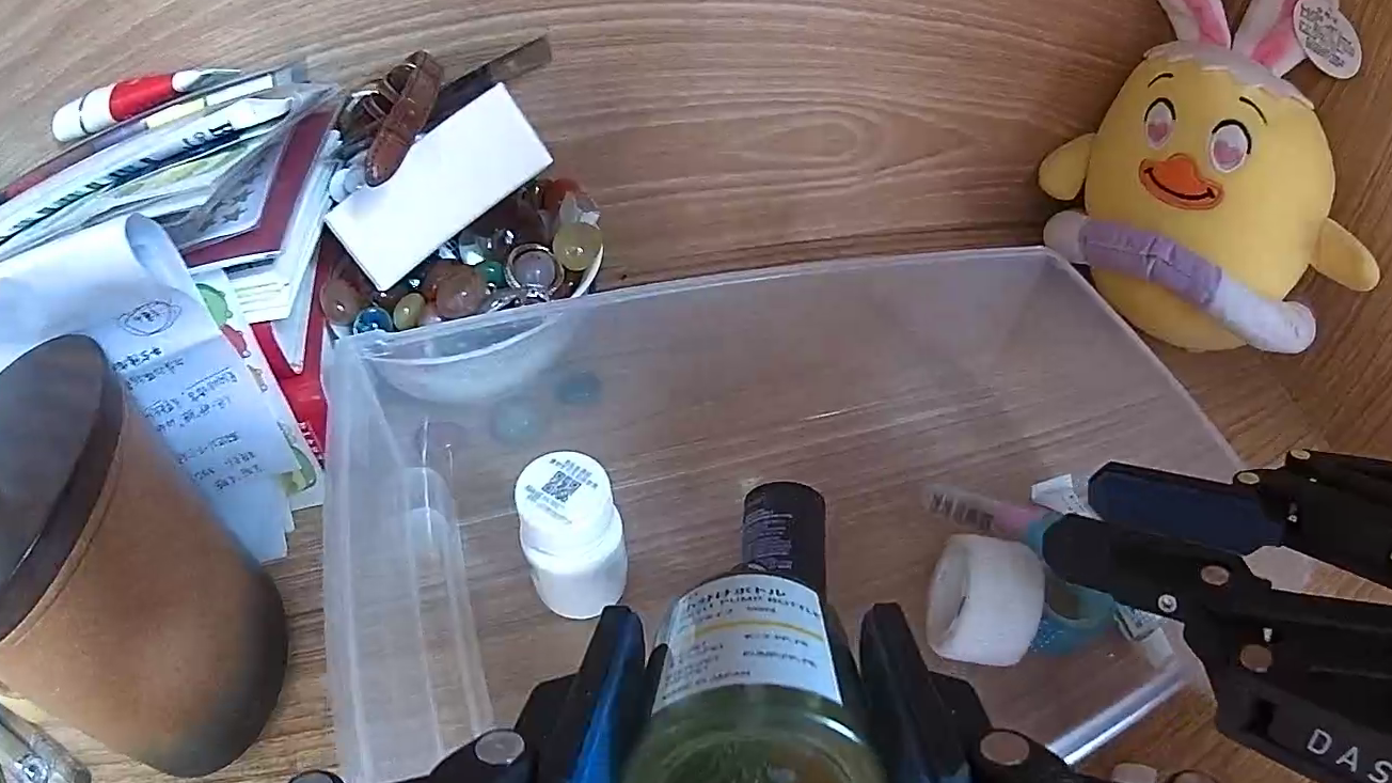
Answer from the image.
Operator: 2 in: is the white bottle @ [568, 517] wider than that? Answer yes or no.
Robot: no
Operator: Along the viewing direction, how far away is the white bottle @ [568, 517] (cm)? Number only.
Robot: 15.9
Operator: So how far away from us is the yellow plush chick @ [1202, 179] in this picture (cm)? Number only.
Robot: 25.2
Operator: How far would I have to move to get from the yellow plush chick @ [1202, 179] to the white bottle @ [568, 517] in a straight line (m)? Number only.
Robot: 0.326
